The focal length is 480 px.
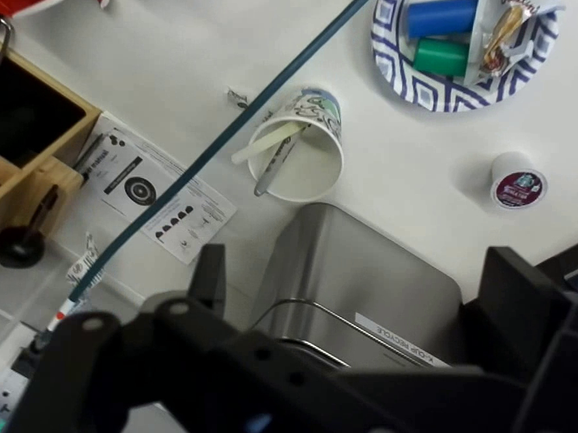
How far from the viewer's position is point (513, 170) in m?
0.476

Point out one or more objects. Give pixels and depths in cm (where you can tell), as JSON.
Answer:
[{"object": "grey pen", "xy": [277, 163], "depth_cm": 45.0}, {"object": "steel bin", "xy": [363, 249], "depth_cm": 54.2}, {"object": "patterned paper cup", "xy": [322, 111], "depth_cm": 44.3}, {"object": "teal cable", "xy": [232, 129]}]

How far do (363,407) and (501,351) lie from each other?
510mm

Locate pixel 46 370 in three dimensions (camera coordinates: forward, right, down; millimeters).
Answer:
(90, -47, 30)

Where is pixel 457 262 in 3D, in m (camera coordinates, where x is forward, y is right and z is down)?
(0.588, 0.201, 0.056)

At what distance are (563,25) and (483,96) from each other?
84 millimetres

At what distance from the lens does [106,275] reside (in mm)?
717

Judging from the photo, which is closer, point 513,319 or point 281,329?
point 513,319

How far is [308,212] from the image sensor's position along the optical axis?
572 mm

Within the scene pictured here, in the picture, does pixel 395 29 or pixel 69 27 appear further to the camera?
pixel 69 27

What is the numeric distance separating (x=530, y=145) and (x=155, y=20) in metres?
0.401

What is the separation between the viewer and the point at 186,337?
0.337ft

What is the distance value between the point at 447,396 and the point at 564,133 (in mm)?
472

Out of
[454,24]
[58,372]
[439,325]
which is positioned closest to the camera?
[58,372]

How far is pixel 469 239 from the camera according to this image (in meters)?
0.568

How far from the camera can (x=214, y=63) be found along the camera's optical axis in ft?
1.633

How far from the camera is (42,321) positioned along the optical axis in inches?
20.99

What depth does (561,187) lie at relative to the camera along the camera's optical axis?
514 mm
